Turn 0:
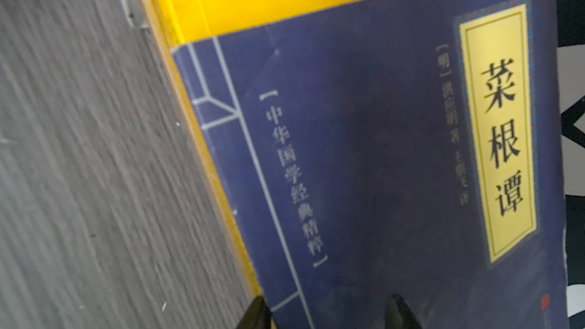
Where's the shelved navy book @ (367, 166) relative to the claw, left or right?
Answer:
right
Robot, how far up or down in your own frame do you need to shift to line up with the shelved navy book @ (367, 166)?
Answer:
up by 38 mm
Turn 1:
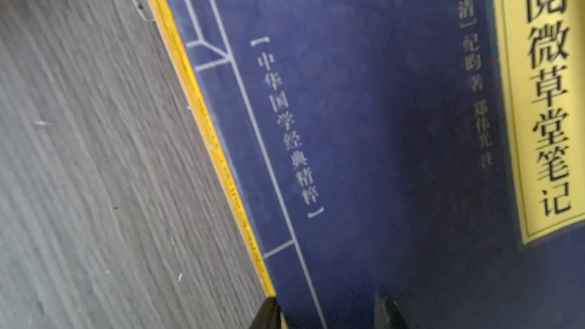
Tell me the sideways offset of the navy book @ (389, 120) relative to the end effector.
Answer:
right by 17 mm
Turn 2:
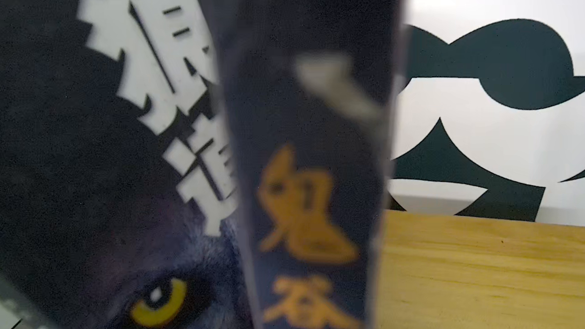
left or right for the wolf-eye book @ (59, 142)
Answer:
left
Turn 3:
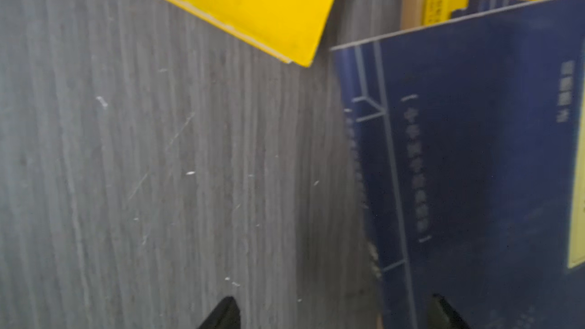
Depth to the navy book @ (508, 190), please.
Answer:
118 mm
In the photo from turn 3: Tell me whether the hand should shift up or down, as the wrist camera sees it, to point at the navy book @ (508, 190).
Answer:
up
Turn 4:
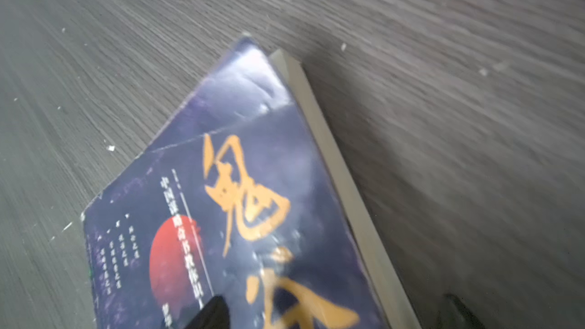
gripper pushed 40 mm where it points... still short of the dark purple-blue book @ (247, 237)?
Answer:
no
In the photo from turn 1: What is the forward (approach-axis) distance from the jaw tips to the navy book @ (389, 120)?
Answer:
21 mm
